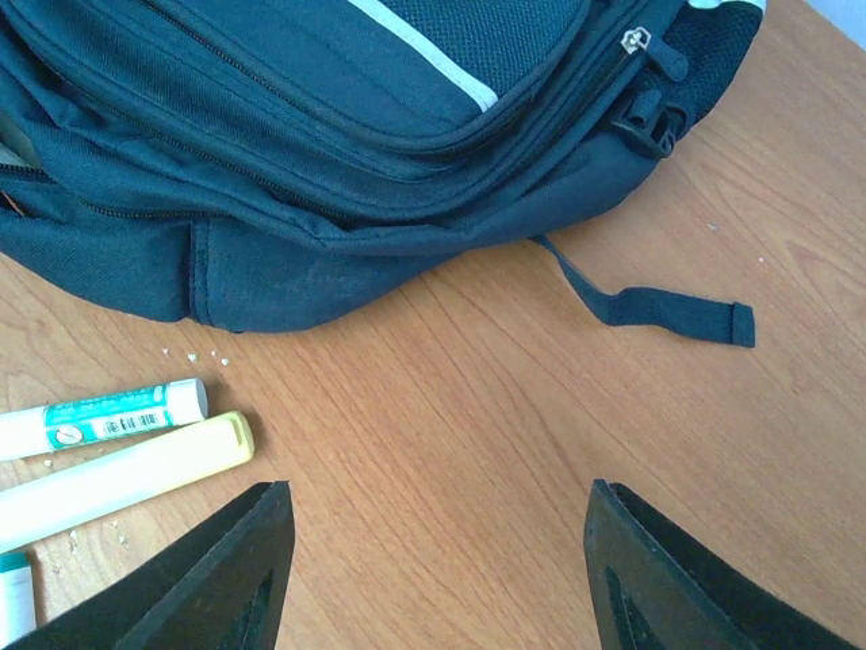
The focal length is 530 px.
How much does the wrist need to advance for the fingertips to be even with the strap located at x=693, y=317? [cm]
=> 19.5 cm.
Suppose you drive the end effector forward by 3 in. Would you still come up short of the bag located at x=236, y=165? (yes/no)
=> Yes.
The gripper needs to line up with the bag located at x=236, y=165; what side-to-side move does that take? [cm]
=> 8.1 cm left.
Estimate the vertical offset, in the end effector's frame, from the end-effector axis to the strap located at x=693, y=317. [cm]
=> 5.1 cm down.
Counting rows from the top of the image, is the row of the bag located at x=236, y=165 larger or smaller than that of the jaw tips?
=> Smaller.
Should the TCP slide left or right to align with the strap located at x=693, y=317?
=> Right.
